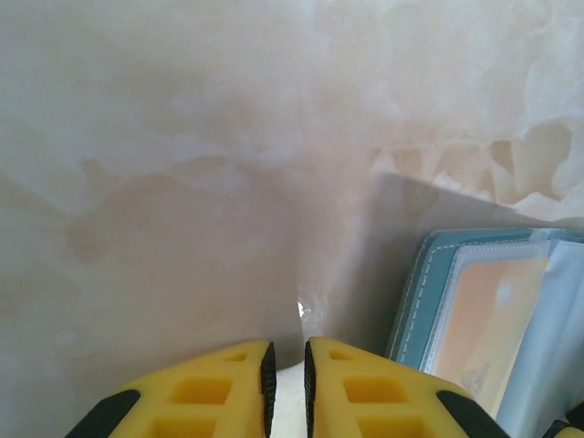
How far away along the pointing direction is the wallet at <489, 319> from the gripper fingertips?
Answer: Roughly 14 mm ahead of the tips.
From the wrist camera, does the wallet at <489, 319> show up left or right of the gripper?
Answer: Right, judging by the image.
